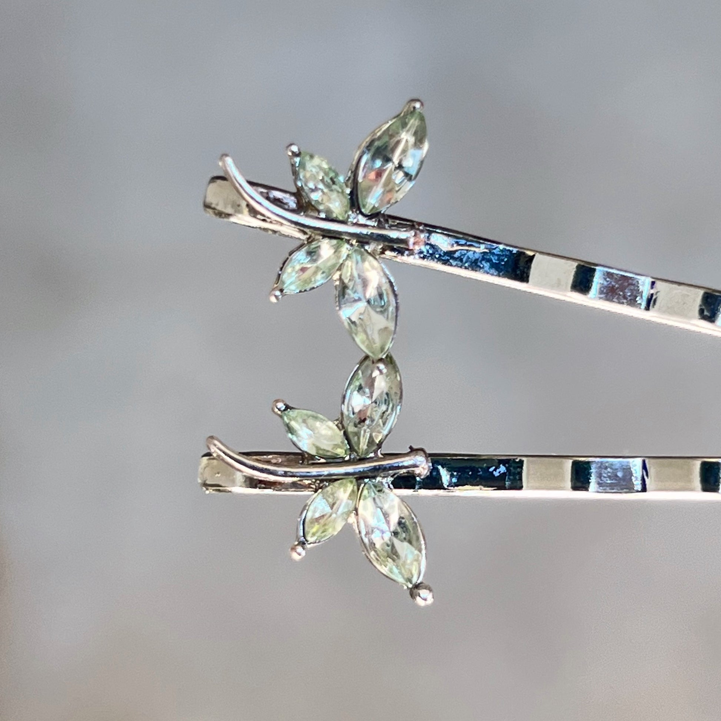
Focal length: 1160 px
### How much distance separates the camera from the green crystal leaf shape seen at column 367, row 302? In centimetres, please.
Approx. 10.3 centimeters

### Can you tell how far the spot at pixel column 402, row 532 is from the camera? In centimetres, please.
Approx. 10.7 centimeters

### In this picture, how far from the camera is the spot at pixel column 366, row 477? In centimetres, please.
Approx. 10.6 centimeters

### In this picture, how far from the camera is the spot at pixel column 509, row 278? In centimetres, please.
Approx. 10.9 centimeters

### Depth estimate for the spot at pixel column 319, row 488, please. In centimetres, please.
Approx. 10.7 centimeters

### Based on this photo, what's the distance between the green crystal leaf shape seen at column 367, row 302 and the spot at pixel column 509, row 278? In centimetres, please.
Approx. 1.5 centimeters

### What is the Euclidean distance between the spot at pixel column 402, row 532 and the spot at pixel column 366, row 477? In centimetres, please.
Approx. 0.6 centimeters

